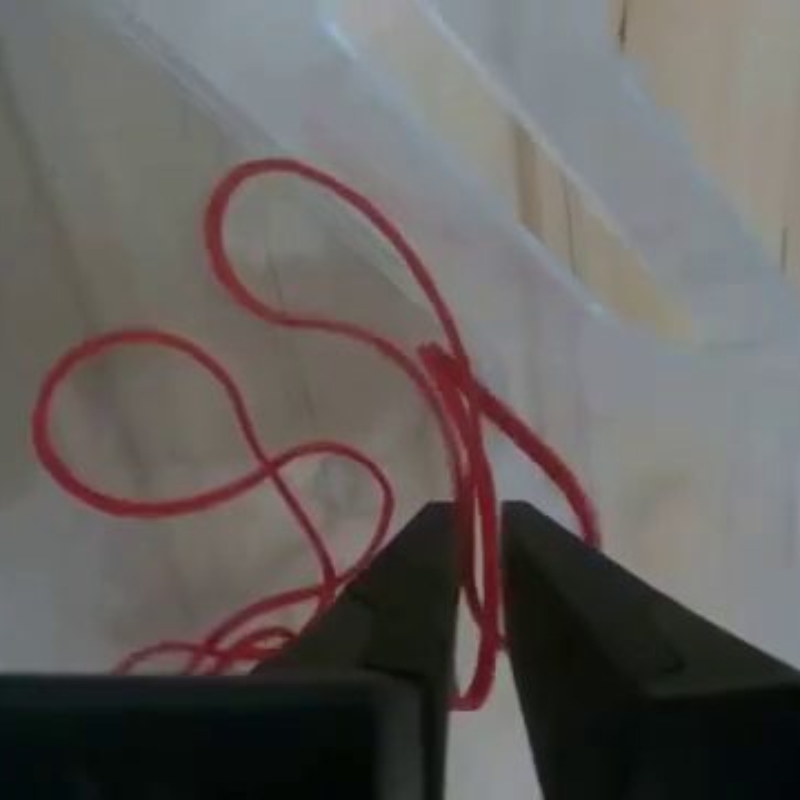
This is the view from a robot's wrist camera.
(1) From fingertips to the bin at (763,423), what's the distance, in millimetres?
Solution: 100
